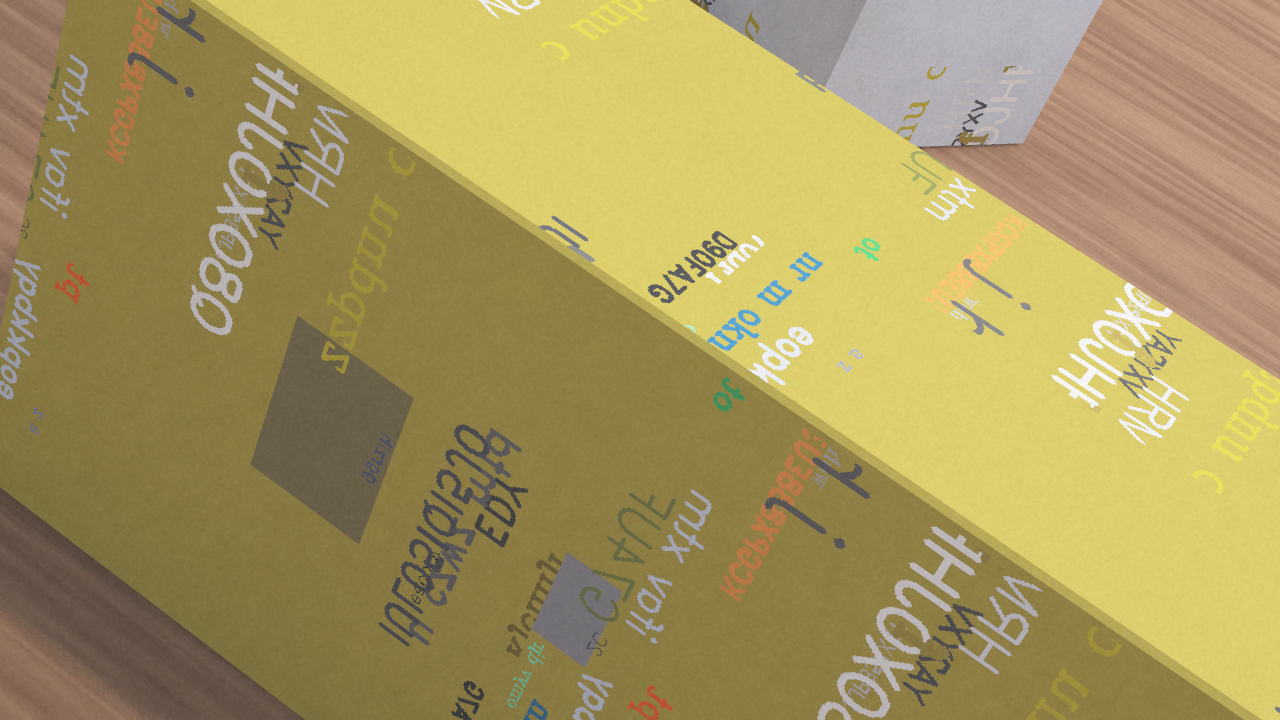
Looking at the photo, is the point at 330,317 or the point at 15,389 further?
the point at 15,389

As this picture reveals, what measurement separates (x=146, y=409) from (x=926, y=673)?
0.402ft

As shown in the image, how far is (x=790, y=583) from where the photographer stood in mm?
277

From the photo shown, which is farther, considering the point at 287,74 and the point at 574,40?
the point at 574,40

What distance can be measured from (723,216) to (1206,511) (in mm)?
71

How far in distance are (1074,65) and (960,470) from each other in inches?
12.78

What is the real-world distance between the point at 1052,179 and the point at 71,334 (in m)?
0.271

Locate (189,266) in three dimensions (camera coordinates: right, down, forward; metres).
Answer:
(-0.062, -0.013, 0.307)

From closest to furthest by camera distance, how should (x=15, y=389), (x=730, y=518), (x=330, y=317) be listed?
(x=730, y=518)
(x=330, y=317)
(x=15, y=389)

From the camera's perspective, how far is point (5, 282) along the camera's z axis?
1.265 ft

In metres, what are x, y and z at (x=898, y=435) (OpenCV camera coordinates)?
(0.031, 0.009, 0.267)

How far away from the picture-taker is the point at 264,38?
0.282m

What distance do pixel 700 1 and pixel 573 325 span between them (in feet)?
0.855

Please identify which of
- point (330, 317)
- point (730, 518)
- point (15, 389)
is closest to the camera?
point (730, 518)

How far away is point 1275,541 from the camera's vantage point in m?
0.276

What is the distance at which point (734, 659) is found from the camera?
287mm

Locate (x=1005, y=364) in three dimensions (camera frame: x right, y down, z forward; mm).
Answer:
(46, 1, 284)

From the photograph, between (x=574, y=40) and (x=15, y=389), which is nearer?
(x=574, y=40)

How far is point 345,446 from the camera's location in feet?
1.006

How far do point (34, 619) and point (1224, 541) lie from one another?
0.174 m

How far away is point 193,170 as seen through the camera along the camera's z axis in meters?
0.298

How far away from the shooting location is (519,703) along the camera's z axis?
0.312 metres

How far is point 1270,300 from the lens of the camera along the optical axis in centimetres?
51.9
